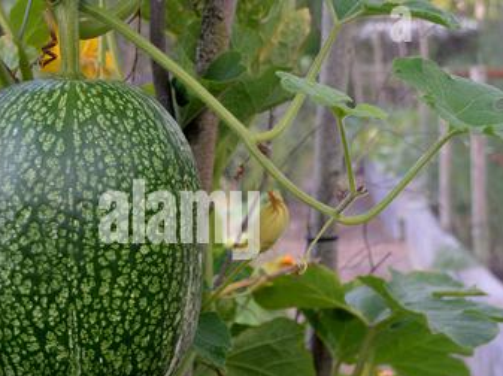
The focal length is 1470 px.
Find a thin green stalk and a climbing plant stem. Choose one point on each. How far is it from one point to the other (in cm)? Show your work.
Thin green stalk: pixel (400, 184), depth ≈ 106.4 cm
Climbing plant stem: pixel (300, 97), depth ≈ 107.9 cm
Offset in the image plane ≈ 9.6 cm
Depth offset = 107.9 − 106.4 = 1.5 cm
Straight-line distance = √(offset in the image plane² + depth offset²) = √(9.6² + 1.5²) = 9.7 cm
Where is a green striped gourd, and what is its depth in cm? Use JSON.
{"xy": [55, 249], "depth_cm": 101.3}
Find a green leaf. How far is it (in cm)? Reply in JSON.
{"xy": [444, 309], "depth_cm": 132.6}
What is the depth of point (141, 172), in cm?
103.4
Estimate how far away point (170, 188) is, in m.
1.045
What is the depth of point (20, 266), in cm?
102.0
